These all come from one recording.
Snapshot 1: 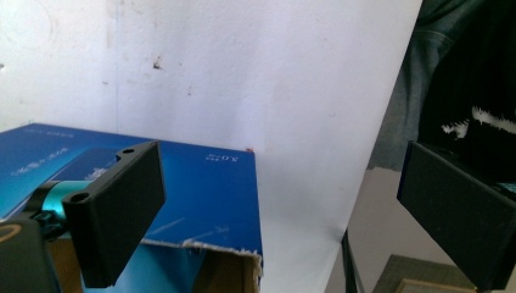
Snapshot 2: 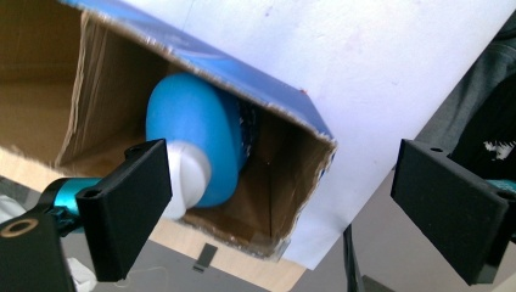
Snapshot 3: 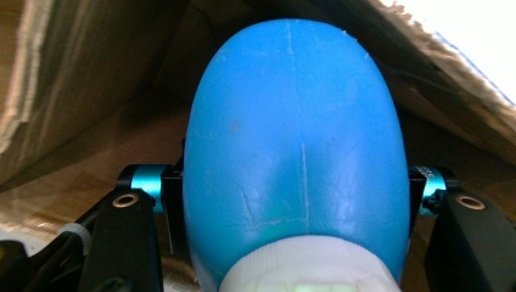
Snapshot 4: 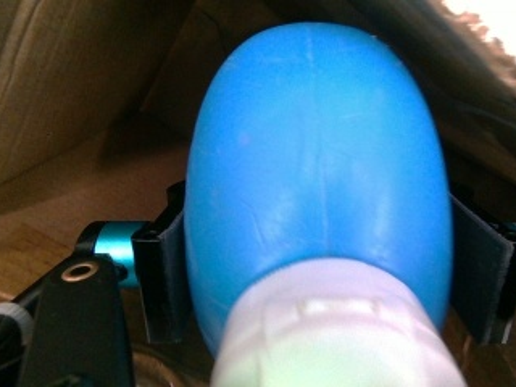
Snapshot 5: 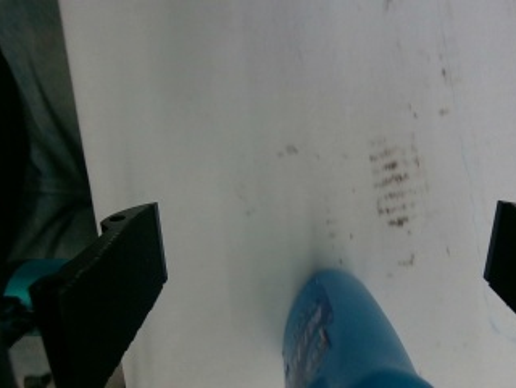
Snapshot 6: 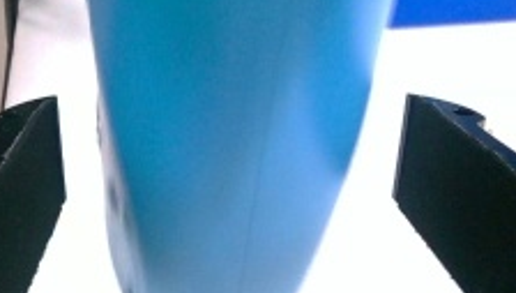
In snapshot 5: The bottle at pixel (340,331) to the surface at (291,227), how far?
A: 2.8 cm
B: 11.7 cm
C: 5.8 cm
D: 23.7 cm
B
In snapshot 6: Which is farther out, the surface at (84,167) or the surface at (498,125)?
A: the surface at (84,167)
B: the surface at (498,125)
B
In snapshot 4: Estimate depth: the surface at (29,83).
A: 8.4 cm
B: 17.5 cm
A
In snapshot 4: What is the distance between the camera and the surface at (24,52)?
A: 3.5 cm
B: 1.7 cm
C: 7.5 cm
C
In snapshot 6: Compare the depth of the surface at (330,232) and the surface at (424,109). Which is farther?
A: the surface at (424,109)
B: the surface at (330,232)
B
